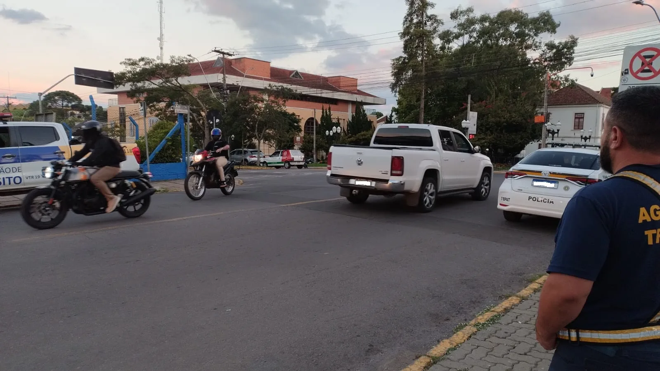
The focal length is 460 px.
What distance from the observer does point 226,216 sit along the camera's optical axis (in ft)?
30.3

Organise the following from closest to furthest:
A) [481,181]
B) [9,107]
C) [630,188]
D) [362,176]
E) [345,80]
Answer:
[630,188], [362,176], [481,181], [9,107], [345,80]

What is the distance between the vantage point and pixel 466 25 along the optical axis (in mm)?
43531

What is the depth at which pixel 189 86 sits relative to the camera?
39.0 m

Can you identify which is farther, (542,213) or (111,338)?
(542,213)

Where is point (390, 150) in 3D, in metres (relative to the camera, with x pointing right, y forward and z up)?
(1.24, 9.52, 0.72)

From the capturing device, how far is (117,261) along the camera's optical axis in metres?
5.95

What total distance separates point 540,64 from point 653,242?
45912 mm

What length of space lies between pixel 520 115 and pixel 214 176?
114 ft

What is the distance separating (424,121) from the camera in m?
49.9

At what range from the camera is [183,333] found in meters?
3.90

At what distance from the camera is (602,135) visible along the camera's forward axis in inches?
71.4

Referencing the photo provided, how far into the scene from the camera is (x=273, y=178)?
20.4 m

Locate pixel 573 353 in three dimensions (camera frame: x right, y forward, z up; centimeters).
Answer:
(92, 175, -63)

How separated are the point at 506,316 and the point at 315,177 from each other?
55.6ft

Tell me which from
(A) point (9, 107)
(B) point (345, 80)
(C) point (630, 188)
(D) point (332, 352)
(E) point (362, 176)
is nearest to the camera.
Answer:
(C) point (630, 188)

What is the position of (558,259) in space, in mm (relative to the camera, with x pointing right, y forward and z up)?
(820, 1663, -266)

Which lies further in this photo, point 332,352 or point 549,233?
point 549,233

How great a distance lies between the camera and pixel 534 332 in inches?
162

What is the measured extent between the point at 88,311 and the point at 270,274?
6.50ft

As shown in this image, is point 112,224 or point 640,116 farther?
point 112,224

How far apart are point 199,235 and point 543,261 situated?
5.28 metres

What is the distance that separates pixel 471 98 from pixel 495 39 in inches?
235
